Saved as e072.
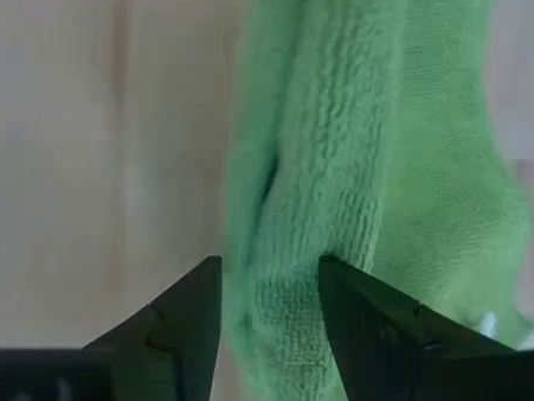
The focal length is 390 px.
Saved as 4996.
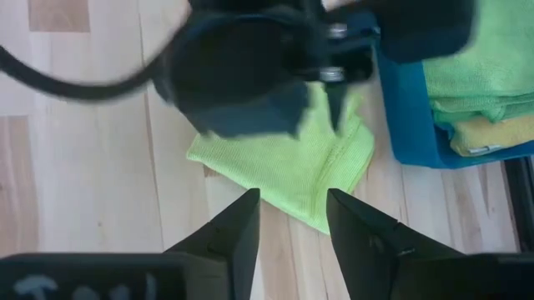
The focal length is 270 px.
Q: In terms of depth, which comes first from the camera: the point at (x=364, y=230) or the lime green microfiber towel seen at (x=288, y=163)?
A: point at (x=364, y=230)
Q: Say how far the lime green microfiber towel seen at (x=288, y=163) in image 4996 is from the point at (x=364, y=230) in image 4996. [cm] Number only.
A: 21.4
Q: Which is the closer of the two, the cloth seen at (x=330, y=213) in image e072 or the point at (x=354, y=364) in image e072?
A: point at (x=354, y=364) in image e072
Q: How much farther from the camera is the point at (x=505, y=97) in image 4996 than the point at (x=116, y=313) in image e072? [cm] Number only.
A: 15.9
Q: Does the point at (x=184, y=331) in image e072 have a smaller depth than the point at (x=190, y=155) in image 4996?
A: Yes
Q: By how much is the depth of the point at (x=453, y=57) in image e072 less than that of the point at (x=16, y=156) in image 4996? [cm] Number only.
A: 6.0
